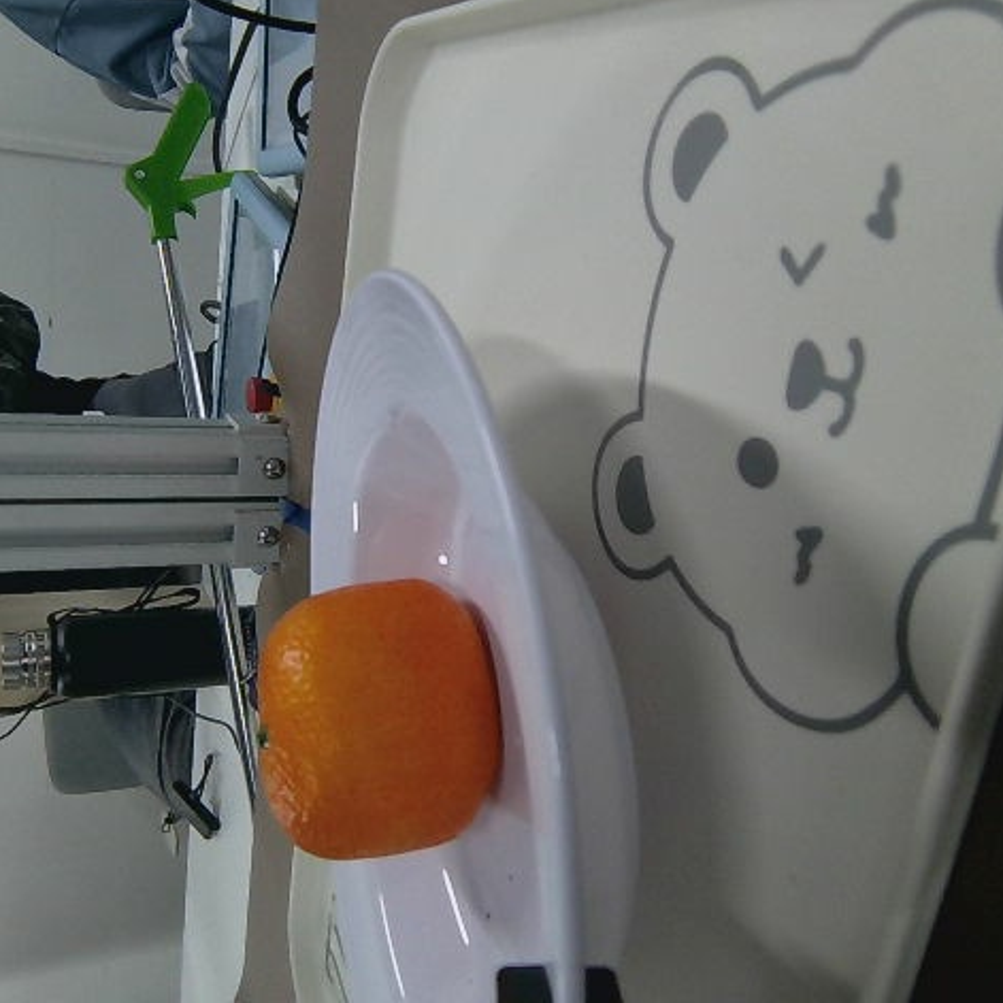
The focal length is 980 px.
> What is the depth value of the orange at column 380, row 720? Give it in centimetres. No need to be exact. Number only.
20
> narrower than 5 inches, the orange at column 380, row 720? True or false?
True.
